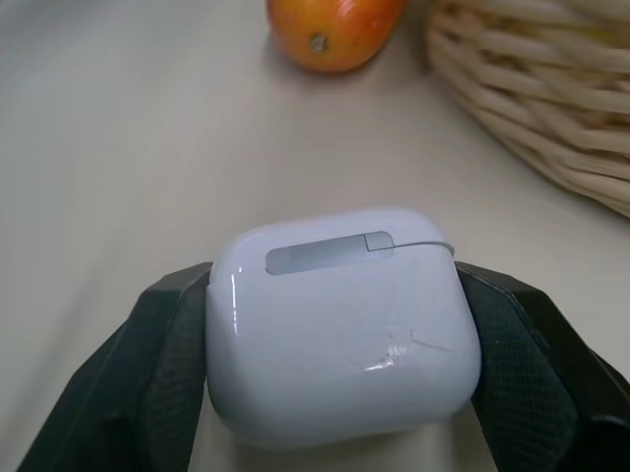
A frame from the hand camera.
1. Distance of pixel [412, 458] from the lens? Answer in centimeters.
8.9 cm
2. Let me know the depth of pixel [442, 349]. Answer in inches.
3.0 in
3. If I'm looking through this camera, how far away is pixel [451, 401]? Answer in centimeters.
7.6 cm
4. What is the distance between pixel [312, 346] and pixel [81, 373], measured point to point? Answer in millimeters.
37 mm
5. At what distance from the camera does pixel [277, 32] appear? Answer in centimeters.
16.1 cm
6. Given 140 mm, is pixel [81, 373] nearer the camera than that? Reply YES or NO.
YES
